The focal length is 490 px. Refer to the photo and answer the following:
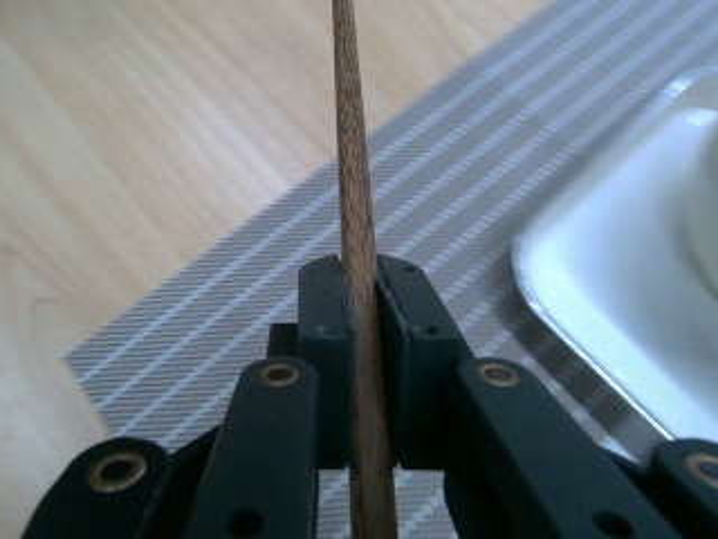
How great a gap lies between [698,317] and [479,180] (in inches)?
3.91

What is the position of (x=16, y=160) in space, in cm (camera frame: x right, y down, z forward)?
(-15.4, -4.9, 20.4)

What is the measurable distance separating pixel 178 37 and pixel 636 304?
0.237 m

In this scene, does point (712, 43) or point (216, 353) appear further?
point (712, 43)

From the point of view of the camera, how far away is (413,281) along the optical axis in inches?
3.77

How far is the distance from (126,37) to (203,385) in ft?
0.576

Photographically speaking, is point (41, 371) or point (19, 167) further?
point (19, 167)

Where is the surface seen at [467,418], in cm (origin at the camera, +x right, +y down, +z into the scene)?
(1.5, 2.1, 6.9)

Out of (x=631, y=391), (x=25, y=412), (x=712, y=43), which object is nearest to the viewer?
(x=25, y=412)

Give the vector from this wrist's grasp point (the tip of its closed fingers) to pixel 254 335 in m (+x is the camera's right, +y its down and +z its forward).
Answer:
(-0.039, 0.019, 0.074)

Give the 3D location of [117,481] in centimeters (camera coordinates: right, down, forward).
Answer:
(-2.7, 2.4, 5.3)

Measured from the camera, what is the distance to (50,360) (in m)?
0.177

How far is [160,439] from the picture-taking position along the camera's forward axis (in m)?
0.171

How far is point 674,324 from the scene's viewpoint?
20.0 cm

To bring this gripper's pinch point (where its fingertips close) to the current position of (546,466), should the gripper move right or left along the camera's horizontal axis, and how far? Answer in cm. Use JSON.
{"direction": "right", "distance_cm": 2.2}

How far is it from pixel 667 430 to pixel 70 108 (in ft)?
0.921

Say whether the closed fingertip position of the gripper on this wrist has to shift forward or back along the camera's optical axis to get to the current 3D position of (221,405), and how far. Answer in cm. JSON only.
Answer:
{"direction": "forward", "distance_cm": 6.4}

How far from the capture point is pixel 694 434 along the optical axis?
0.187 meters

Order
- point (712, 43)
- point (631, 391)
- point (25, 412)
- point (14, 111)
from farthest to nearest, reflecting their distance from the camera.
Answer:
point (712, 43), point (14, 111), point (631, 391), point (25, 412)

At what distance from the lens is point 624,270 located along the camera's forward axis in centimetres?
20.6

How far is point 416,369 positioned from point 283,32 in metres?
0.211

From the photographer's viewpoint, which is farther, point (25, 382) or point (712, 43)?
point (712, 43)

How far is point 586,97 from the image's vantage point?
235 millimetres

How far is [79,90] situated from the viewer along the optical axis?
218 mm

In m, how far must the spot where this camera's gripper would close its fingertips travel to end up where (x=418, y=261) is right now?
0.093

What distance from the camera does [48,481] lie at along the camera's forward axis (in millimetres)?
164

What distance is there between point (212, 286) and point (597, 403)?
153 mm
